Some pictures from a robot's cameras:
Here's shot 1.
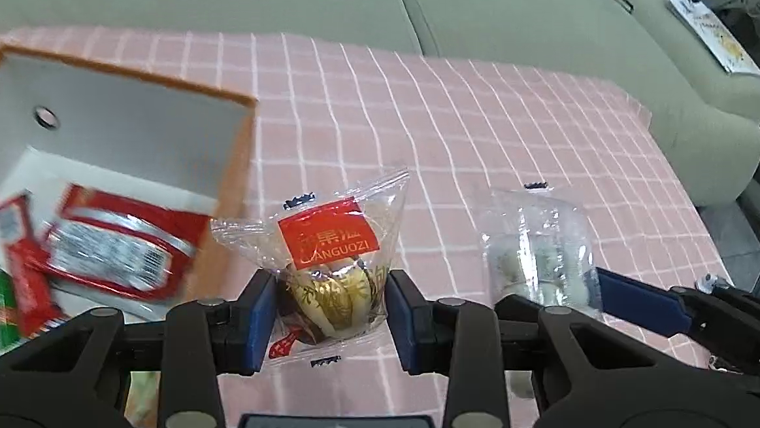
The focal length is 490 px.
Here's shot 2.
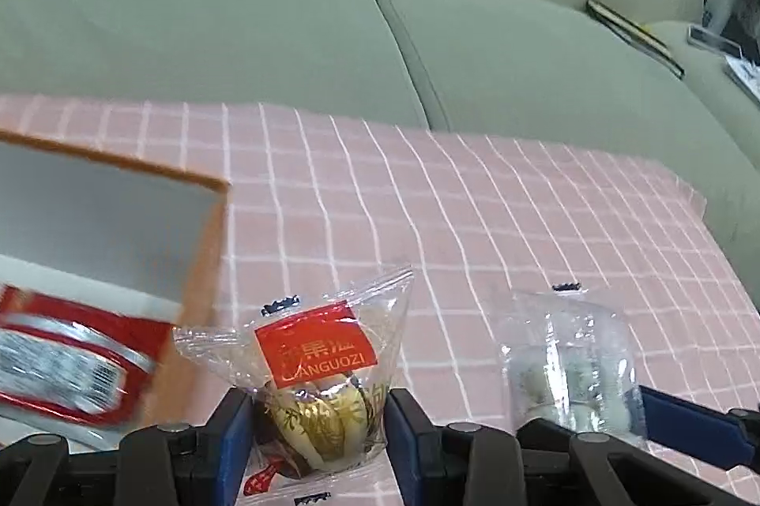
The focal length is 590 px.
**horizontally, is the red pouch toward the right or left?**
left

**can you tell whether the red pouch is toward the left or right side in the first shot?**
left

